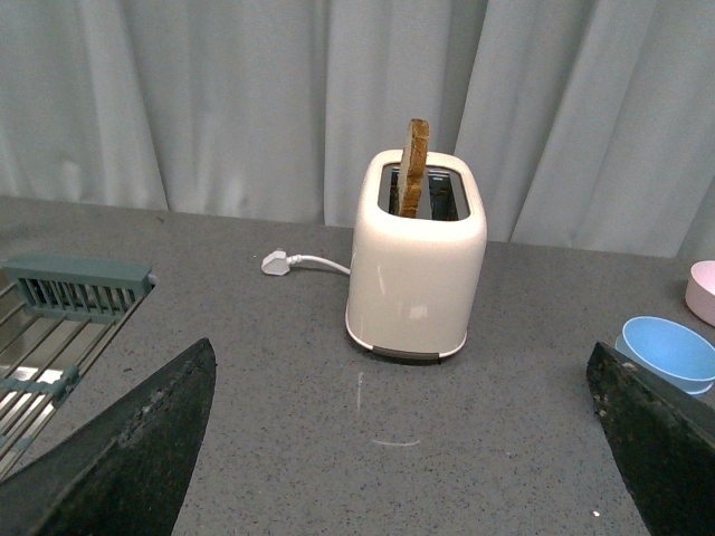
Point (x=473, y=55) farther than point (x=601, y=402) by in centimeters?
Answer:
Looks like 51.1 centimeters.
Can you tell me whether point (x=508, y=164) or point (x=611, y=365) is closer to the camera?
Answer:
It looks like point (x=611, y=365) is nearer.
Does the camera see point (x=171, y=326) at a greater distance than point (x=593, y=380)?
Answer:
Yes
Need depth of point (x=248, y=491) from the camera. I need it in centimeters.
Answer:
Somewhere near 36.5 centimeters.
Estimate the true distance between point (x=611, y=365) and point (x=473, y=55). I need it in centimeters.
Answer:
roughly 61.3 centimeters
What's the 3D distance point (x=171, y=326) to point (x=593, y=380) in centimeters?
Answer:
I get 51.3 centimeters.
